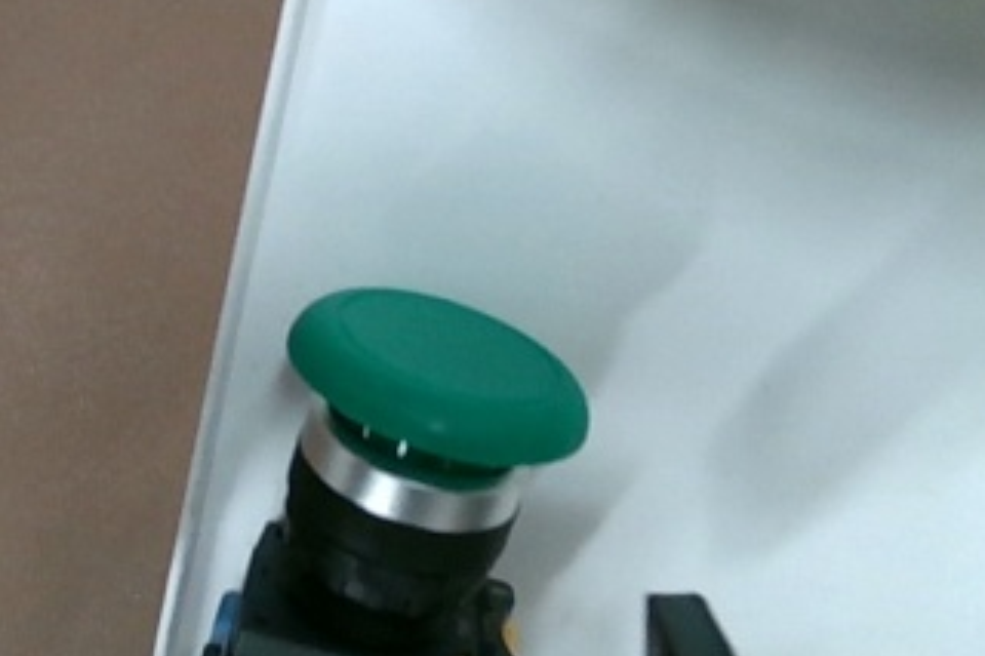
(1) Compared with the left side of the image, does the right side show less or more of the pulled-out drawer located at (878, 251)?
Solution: more
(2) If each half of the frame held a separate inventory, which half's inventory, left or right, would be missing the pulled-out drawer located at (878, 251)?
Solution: left
